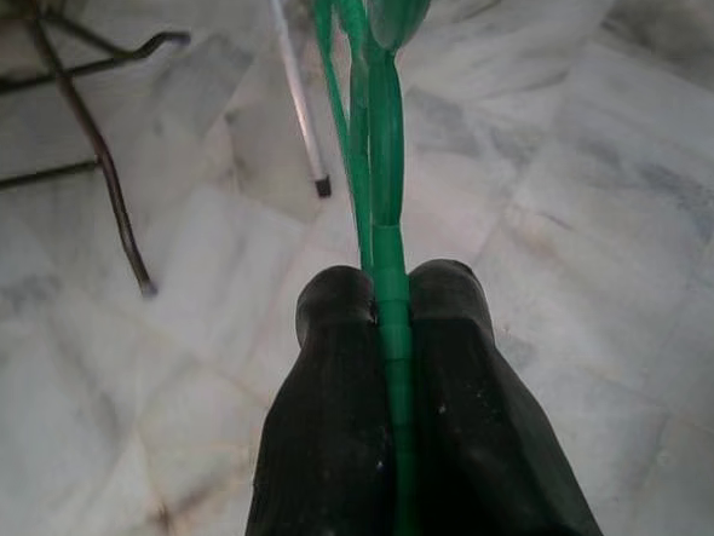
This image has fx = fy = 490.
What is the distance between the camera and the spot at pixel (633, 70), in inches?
33.1
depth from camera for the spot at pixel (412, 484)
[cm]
6.5
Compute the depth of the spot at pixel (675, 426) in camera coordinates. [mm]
613
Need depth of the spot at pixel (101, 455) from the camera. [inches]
29.3
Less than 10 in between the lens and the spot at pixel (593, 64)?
no
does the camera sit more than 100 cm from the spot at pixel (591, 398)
no
